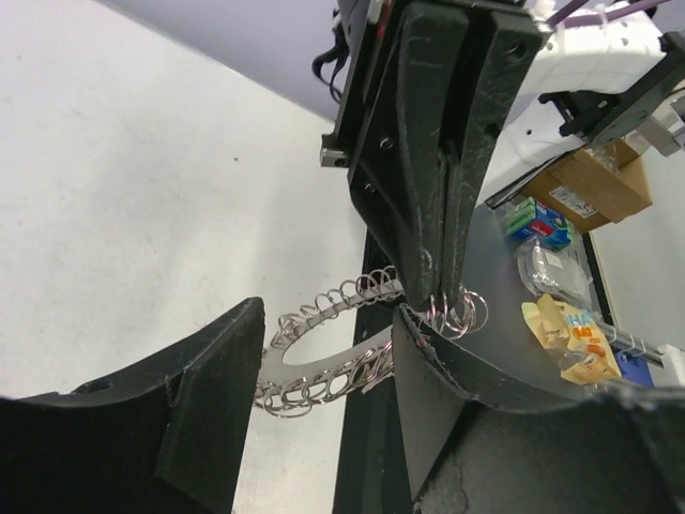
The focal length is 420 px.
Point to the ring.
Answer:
(321, 349)

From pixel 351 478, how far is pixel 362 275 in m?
0.285

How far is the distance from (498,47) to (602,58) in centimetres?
24.6

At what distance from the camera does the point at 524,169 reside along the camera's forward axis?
1.647 feet

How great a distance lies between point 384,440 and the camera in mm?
556

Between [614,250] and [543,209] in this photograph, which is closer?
[543,209]

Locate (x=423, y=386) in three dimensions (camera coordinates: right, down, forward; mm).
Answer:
(18, 27, 90)

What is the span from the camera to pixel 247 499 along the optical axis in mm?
449

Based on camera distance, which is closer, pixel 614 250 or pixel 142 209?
pixel 142 209

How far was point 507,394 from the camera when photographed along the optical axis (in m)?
0.072

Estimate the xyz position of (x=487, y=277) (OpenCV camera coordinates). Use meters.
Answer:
(0.286, 0.031, 0.817)

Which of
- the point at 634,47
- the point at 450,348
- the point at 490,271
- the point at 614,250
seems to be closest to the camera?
the point at 450,348

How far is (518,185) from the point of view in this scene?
881 mm

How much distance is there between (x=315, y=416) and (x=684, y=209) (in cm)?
148.7

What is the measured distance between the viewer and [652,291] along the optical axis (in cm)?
138.3

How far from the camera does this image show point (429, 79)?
0.160 metres

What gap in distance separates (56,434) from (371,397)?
560mm

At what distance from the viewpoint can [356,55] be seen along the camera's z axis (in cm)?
18.2
